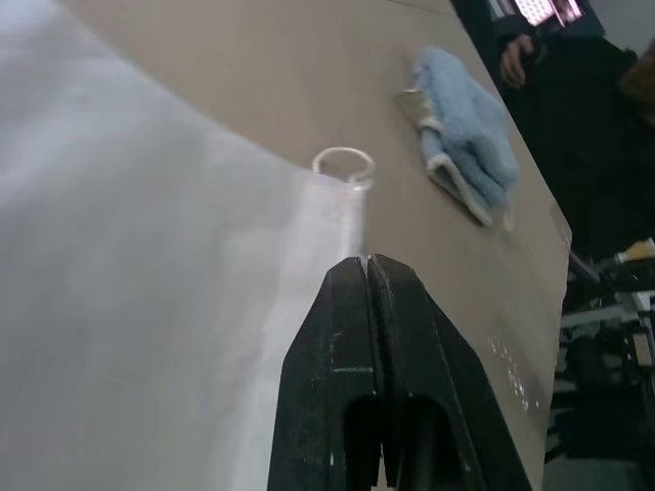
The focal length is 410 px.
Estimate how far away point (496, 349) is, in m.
0.29
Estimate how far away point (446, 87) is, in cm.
33.9
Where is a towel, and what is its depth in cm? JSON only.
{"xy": [457, 118], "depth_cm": 32.0}
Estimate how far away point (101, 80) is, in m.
0.15
